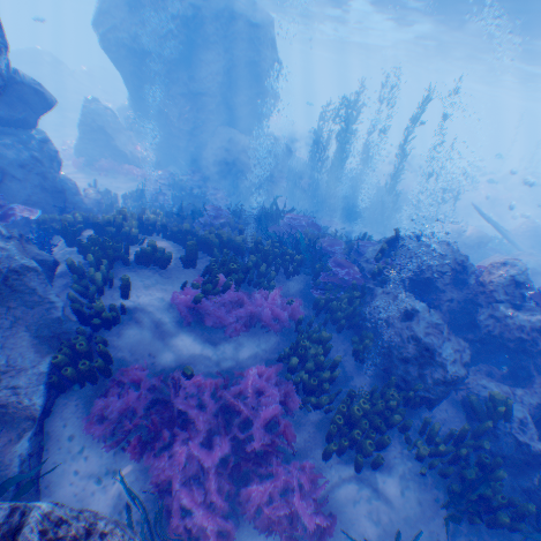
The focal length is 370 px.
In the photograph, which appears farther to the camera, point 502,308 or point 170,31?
point 170,31

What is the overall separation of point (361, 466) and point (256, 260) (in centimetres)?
525

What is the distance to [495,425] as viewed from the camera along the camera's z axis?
6.96 meters

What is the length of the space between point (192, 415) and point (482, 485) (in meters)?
4.94

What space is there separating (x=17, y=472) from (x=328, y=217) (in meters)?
18.7

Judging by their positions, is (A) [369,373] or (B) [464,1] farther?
(B) [464,1]

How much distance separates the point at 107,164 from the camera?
806 inches

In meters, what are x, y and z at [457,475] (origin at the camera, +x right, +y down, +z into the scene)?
(3.36, 3.67, 6.51)

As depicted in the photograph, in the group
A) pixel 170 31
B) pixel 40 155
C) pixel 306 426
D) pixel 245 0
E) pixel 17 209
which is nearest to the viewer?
pixel 306 426

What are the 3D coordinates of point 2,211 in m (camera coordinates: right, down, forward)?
(-5.93, -1.33, 8.60)

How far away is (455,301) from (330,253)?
3.64 meters

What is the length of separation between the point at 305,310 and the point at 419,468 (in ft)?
13.4

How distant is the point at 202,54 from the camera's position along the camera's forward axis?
19692 millimetres

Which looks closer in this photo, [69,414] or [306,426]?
[69,414]

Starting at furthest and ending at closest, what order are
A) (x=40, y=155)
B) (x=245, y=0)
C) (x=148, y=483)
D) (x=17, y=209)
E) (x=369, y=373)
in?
1. (x=245, y=0)
2. (x=40, y=155)
3. (x=17, y=209)
4. (x=369, y=373)
5. (x=148, y=483)

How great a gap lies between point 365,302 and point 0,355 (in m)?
7.08

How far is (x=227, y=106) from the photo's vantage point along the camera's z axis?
2208cm

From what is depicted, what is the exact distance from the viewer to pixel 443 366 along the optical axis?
22.7 ft

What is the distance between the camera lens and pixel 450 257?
9.36m

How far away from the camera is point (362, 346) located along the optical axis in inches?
319

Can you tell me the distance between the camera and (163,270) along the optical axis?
29.3 ft

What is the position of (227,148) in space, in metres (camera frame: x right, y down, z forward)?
(-2.45, -7.23, 21.78)

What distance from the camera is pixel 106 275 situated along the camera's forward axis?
25.9 feet
